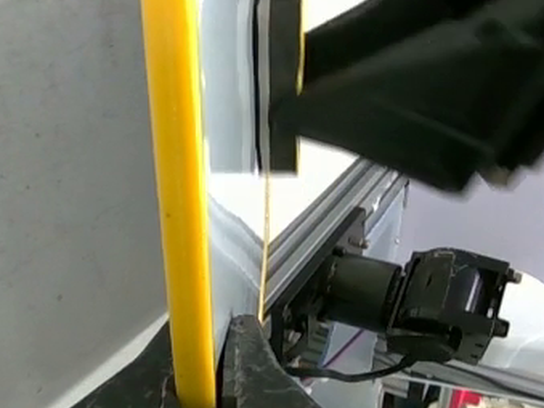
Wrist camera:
pixel [456, 105] distance to camera:
0.240 m.
pixel [334, 272] depth estimate:
0.545 m.
pixel [527, 376] z distance from camera:
0.789 m.
Euclidean pixel [456, 105]–pixel [527, 376]:
0.655 m.
camera depth of pixel [7, 190]:
0.210 m.
proximity winner pixel [170, 81] vs pixel [462, 36]:
Pixel [170, 81].
